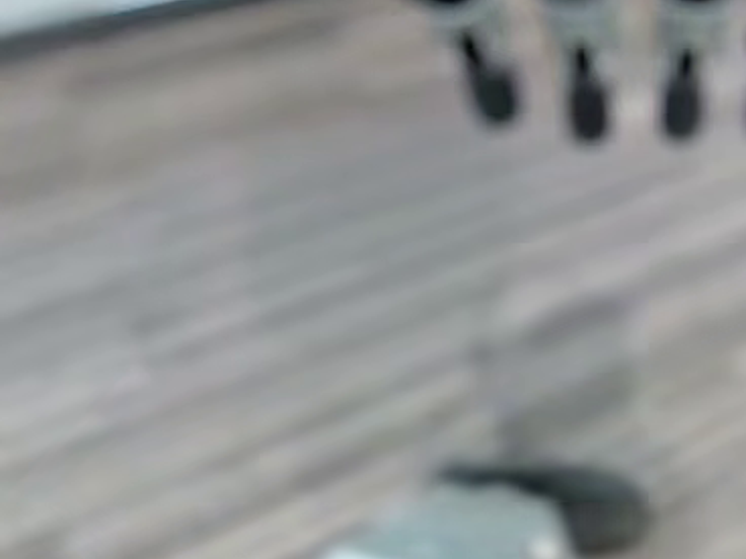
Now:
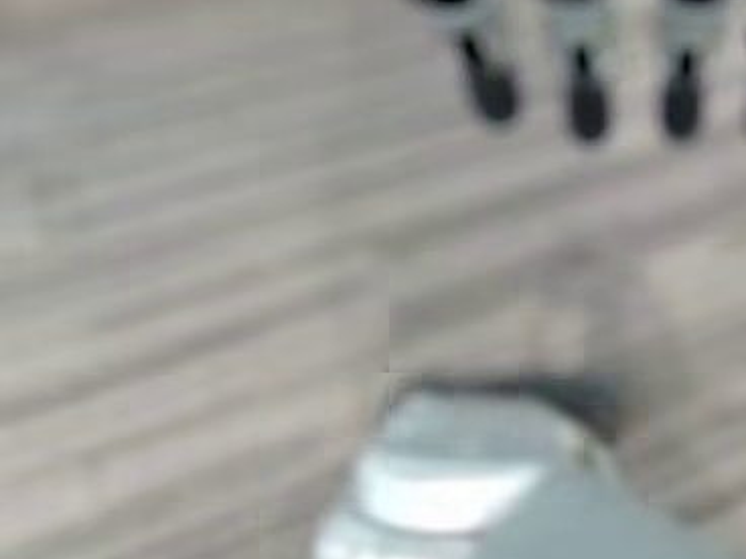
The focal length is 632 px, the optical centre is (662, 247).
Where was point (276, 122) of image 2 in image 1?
[365, 245]
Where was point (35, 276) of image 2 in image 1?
[138, 415]
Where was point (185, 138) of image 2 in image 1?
[278, 266]
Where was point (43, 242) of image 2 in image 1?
[144, 378]
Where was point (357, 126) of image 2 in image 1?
[443, 246]
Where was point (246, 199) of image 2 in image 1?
[342, 325]
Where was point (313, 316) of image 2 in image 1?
[413, 442]
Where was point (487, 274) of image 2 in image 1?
[574, 390]
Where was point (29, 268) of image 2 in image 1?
[131, 407]
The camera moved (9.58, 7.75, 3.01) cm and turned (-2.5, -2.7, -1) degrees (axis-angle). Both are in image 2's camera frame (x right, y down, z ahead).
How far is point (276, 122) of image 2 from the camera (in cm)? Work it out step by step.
Match in image 1: (365, 245)
Lens distortion: small
Corrected for the turn = (365, 245) rotated by (2.5, 2.7, 1) degrees = (401, 213)
Parallax in x = 401 − 276 = 125 px
Pixels from centre = 401 − 662 = -261 px
Depth = (focal length × move right − pixels from centre × move ahead) ÷ parallax = (632 × 9.58 − (-261) × 3.01) ÷ 125 = (6054.56 − (-785.61)) ÷ 125 = 6840.17 ÷ 125 = 54.7 cm
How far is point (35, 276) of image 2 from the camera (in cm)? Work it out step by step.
Match in image 1: (138, 415)
Lens distortion: small
Corrected for the turn = (138, 415) rotated by (2.5, 2.7, 1) degrees = (189, 372)
Parallax in x = 189 − 35 = 154 px
Pixels from centre = 189 − 662 = -473 px
Depth = (focal length × move right − pixels from centre × move ahead) ÷ parallax = (632 × 9.58 − (-473) × 3.01) ÷ 154 = (6054.56 − (-1423.73)) ÷ 154 = 7478.29 ÷ 154 = 48.6 cm
